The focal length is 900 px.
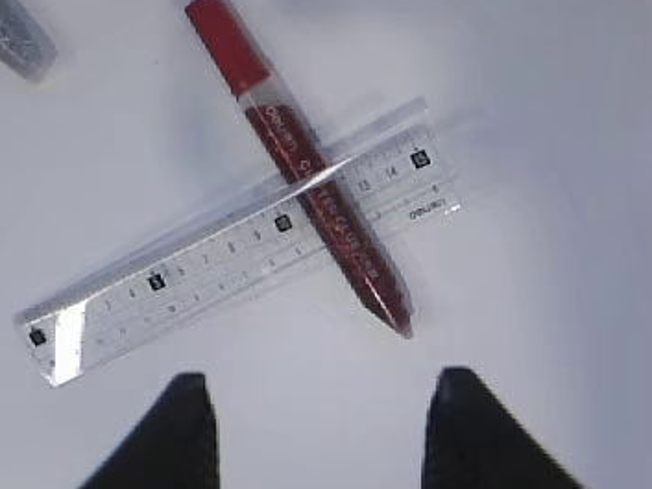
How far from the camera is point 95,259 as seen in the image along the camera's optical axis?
319 millimetres

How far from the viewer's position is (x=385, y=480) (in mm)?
328

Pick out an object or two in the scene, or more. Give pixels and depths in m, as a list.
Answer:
- ruler (235,264): 0.306 m

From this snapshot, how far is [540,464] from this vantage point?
0.306 feet

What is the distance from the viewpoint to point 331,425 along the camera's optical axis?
0.33 metres

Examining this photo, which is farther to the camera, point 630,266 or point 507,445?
point 630,266

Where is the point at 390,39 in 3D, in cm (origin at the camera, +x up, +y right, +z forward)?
(6.7, 2.1, 29.4)

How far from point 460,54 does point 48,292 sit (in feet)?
0.54

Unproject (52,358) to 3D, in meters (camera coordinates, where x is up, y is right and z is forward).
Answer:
(-0.041, -0.098, 0.327)

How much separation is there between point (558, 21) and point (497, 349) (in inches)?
4.39

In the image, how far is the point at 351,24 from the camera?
29.4cm

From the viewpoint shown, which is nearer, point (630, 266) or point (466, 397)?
point (466, 397)

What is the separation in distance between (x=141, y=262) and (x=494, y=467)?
0.23 metres

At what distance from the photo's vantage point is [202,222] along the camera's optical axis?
0.31 metres

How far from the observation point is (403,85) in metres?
0.30

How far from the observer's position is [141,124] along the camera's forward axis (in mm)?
307

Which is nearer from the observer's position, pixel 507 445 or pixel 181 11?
pixel 507 445

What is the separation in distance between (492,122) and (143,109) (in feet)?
0.38
